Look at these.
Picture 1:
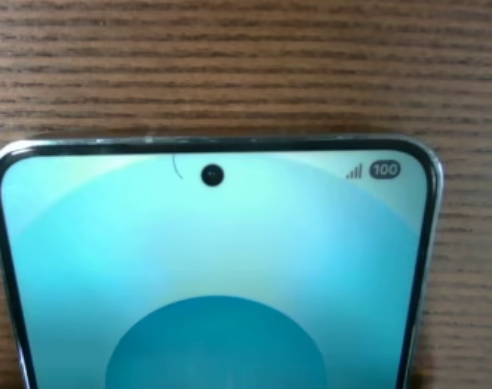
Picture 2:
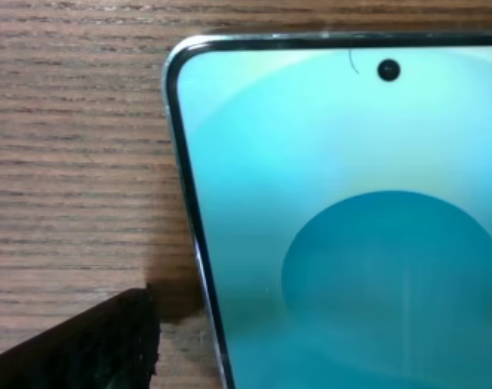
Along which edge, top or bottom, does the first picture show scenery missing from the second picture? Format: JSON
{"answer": "top"}

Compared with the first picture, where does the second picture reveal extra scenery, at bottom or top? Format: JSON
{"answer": "bottom"}

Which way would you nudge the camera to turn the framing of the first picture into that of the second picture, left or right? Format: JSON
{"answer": "left"}

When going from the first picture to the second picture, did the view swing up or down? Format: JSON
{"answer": "down"}

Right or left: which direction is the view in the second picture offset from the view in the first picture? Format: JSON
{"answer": "left"}

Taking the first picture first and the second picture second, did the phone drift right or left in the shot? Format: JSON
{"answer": "right"}

